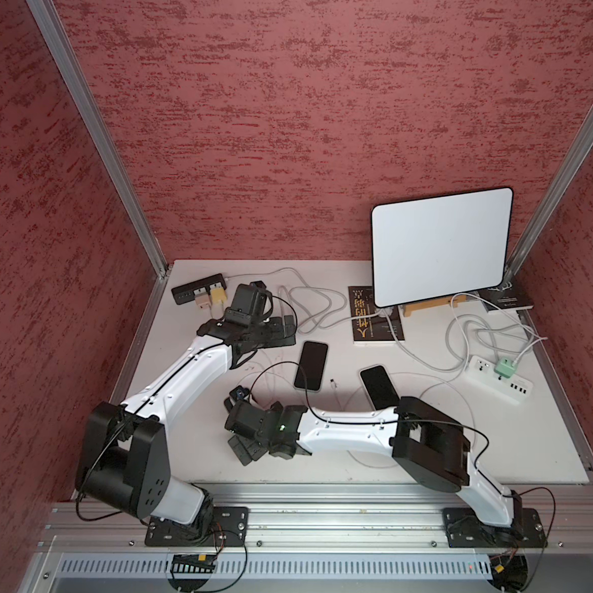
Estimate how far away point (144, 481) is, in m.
0.425
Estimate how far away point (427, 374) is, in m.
0.986
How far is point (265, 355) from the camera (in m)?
1.026
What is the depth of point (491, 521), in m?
0.627
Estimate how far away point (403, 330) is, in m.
1.075
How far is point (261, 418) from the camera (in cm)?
66.8
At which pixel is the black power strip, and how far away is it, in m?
(184, 293), 1.115 m
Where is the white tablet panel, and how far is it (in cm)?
(442, 246), 102.8 cm
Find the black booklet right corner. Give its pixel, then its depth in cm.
(509, 297), 114.2 cm
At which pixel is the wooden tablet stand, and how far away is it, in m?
(407, 310), 1.087 m
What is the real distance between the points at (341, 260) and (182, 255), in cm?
53.8
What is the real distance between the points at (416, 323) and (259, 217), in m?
0.573
